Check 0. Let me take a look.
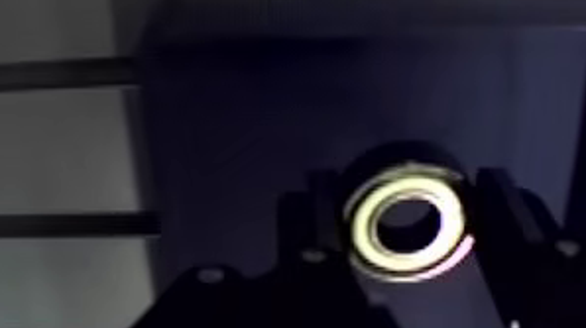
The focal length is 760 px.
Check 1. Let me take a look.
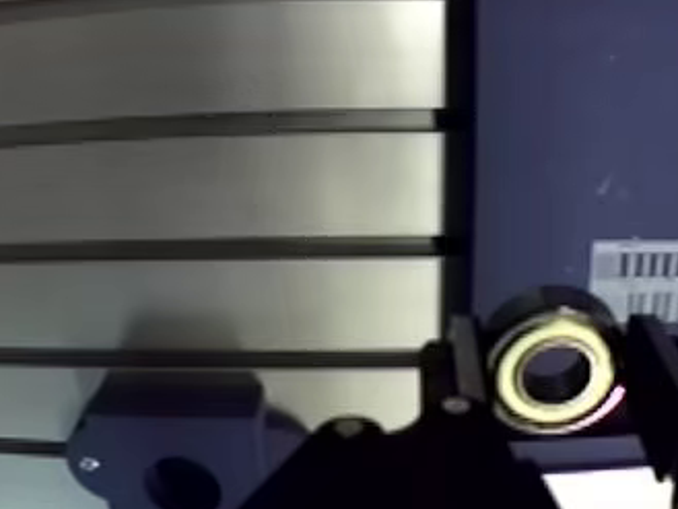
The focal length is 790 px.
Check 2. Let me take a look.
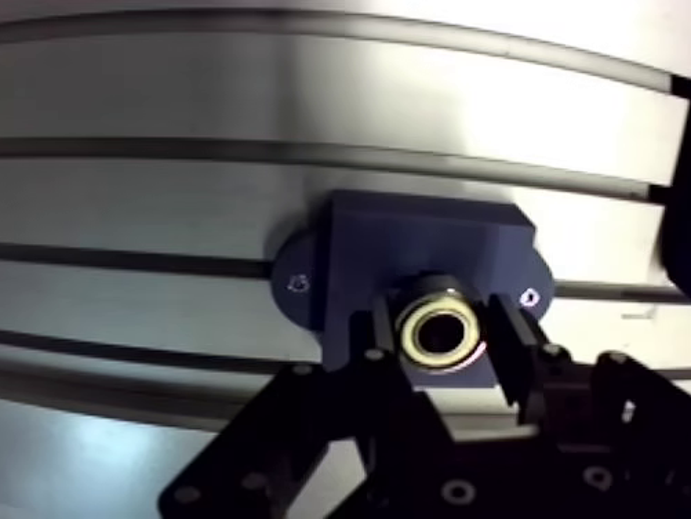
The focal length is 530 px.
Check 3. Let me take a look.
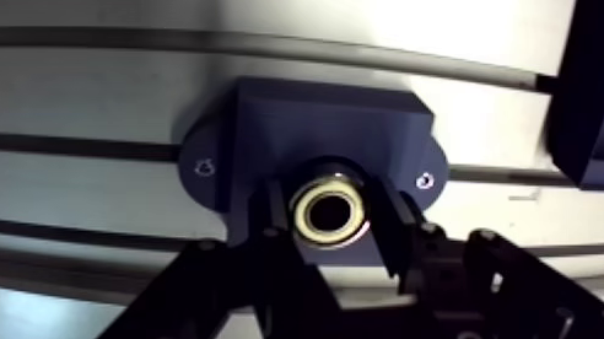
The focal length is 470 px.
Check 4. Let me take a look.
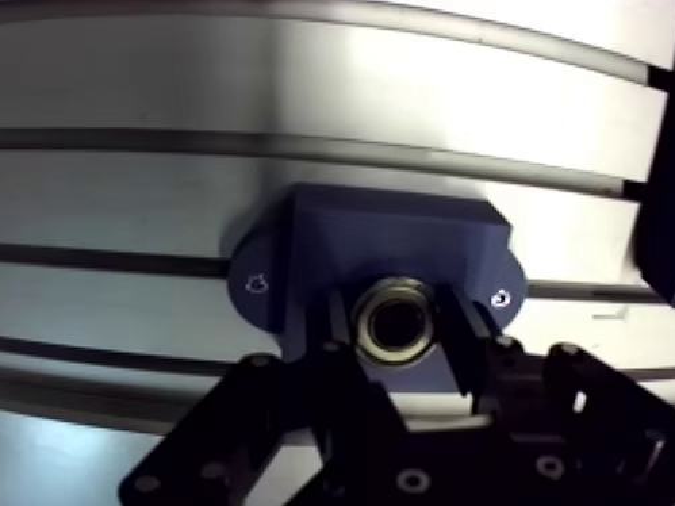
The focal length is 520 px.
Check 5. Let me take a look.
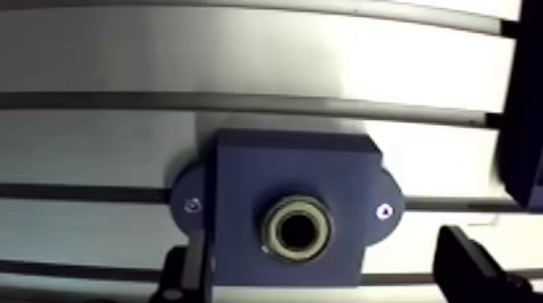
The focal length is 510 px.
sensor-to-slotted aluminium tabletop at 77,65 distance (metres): 0.223
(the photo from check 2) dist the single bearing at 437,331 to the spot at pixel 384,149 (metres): 0.073
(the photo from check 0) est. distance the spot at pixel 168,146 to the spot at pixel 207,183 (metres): 0.017
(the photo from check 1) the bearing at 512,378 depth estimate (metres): 0.170
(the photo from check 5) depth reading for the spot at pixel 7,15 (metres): 0.210
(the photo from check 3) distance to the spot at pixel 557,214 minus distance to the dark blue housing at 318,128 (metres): 0.071
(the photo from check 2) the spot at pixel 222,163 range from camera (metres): 0.198
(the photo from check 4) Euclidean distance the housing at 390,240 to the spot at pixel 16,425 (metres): 0.202
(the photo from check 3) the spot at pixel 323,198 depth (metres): 0.178
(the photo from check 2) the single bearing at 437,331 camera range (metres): 0.178
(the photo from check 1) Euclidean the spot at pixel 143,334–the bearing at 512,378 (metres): 0.198
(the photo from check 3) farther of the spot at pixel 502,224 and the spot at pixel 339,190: spot at pixel 502,224
